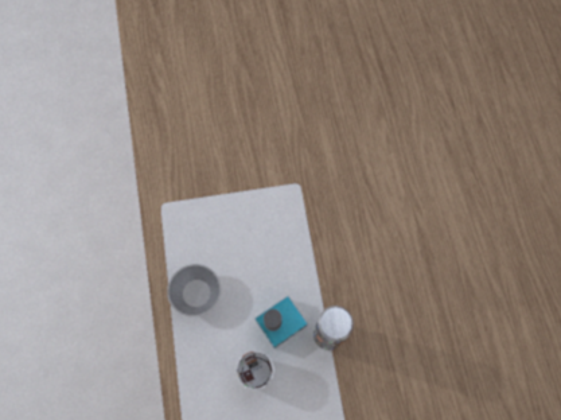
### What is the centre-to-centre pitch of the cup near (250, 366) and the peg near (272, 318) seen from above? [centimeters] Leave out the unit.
8.4

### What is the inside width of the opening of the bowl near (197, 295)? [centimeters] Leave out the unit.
8.6

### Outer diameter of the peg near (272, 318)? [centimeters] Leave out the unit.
2.9

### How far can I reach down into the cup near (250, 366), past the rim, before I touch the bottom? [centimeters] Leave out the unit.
4.8

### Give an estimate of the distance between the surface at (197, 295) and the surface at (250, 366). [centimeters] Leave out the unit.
15.4

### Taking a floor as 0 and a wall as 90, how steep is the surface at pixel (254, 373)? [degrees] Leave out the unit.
0

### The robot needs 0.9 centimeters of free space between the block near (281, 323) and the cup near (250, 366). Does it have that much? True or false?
true

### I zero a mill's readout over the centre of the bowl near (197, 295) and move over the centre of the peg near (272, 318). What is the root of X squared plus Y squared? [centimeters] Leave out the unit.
14.5

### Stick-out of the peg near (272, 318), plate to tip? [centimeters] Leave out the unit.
4.5

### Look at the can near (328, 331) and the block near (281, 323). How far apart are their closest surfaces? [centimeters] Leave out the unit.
1.3

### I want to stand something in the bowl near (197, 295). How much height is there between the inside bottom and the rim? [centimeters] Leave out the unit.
2.7

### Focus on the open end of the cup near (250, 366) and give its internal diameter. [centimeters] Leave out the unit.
5.7

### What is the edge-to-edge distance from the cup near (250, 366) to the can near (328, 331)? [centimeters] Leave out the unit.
8.1

